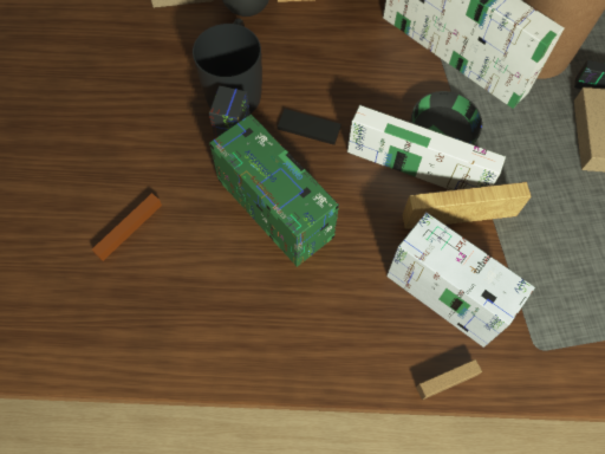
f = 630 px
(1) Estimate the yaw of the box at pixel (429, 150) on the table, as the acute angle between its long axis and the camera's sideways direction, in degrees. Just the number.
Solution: 23
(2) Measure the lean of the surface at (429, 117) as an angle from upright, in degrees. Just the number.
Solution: 90
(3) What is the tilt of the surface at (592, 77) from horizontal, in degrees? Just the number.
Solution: 89
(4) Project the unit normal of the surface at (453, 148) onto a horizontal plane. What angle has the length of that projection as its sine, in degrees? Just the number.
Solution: 1
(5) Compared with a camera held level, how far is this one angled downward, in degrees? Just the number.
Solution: 66
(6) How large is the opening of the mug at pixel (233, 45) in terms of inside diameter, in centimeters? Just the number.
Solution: 7.5
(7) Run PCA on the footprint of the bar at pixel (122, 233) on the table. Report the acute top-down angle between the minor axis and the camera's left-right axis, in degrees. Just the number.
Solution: 39
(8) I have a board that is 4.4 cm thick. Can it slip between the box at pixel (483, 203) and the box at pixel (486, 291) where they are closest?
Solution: No.
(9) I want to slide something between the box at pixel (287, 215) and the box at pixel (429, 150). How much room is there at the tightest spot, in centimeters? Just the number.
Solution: 8.7
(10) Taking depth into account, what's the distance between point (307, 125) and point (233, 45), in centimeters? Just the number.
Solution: 13.2
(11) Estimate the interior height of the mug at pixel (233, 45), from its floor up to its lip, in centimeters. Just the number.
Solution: 8.5
